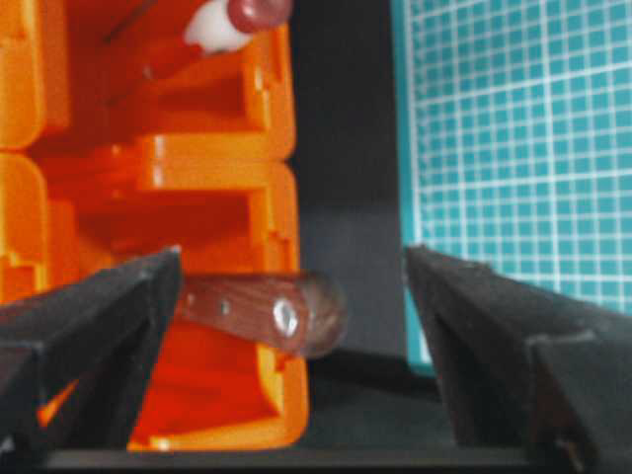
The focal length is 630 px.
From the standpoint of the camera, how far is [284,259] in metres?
0.243

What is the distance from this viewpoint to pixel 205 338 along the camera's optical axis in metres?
0.303

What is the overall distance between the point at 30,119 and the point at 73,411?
0.091 metres

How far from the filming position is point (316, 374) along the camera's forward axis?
0.417 meters

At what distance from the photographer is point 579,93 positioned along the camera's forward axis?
0.312 m

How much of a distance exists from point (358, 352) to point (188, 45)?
9.24 inches

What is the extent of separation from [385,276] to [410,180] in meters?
0.062

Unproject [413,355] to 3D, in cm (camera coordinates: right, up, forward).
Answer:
(6.5, -7.3, 37.5)

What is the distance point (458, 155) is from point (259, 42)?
163 millimetres

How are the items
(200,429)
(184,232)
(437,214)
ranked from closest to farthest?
1. (200,429)
2. (184,232)
3. (437,214)

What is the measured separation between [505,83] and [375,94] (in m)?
0.086

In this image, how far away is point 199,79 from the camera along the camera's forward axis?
29.0 centimetres

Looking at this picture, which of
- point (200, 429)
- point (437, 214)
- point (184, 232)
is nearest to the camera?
point (200, 429)

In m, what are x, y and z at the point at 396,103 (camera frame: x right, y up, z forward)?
(0.056, 0.080, 0.385)

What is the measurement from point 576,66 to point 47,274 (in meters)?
0.267

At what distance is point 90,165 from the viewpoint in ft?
0.808

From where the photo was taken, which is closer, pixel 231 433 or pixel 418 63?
pixel 231 433

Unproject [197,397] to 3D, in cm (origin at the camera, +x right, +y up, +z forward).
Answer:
(-4.4, -6.8, 26.0)

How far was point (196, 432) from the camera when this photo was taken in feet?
0.727

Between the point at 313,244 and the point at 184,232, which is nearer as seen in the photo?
the point at 184,232

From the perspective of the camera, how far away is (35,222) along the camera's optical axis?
0.169m

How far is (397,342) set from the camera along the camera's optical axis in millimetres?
388

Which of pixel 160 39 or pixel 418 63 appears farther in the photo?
pixel 418 63
